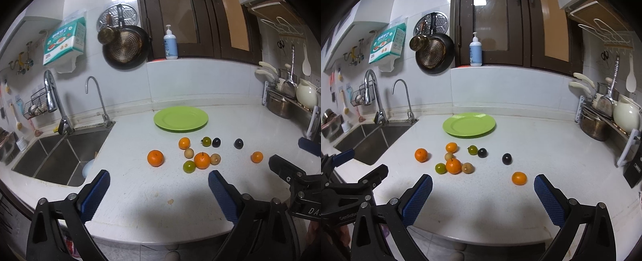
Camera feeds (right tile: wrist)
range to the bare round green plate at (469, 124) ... 525mm.
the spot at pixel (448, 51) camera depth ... 454mm.
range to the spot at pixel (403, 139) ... 441mm.
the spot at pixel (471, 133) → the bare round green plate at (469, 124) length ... 90mm.
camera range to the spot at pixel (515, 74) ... 521mm.
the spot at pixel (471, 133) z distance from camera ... 446mm.
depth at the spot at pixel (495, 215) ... 205mm.
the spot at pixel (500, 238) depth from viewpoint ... 163mm.
